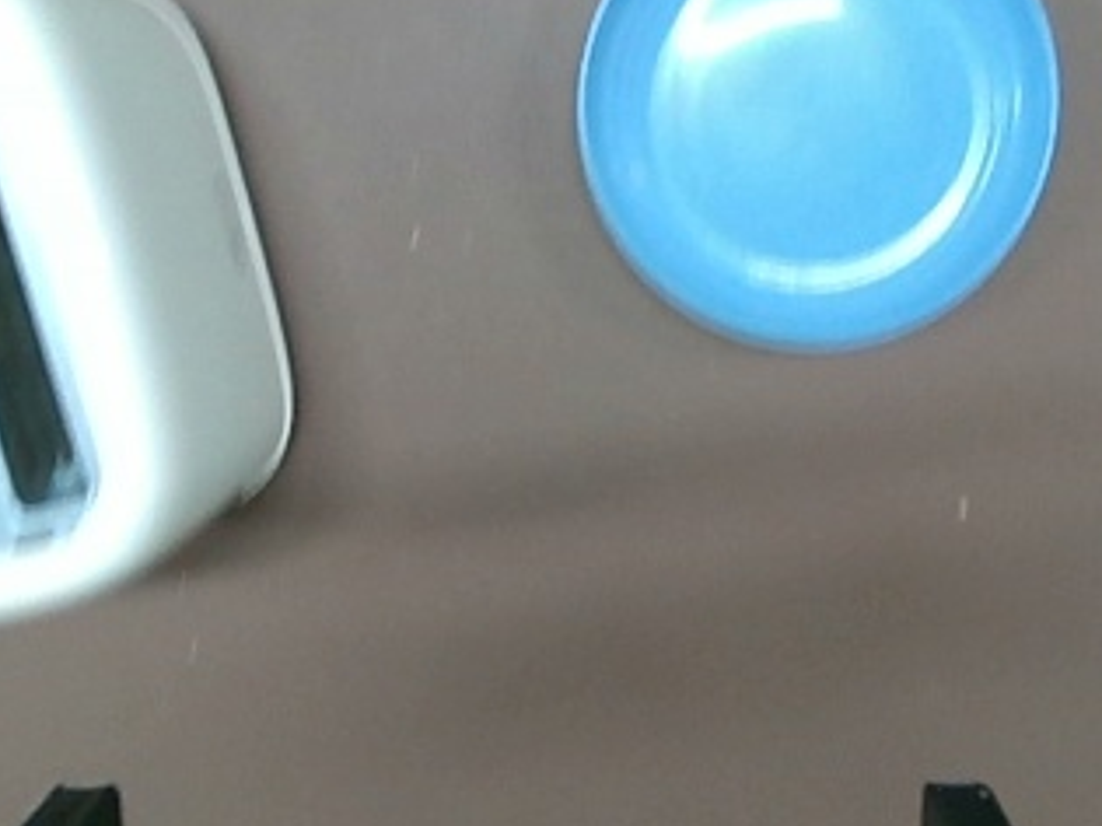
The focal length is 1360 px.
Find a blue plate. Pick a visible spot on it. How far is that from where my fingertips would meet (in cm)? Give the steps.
Where the fingertips would meet: pixel (528, 816), depth ~ 16.4 cm
Blue plate: pixel (823, 75), depth ~ 57.0 cm
Ahead = object depth - fingertip depth = 57.0 - 16.4 = 40.6 cm
Right of the fingertips ~ 9.9 cm
Down from the fingertips ~ -15.8 cm
Straight-line distance = sqrt(ahead**2 + right**2 + down**2) = sqrt(40.6**2 + 9.9**2 + (-15.8)**2) = 44.7 cm
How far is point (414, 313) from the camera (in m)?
0.59
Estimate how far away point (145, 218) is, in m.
0.46
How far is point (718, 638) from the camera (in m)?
0.61
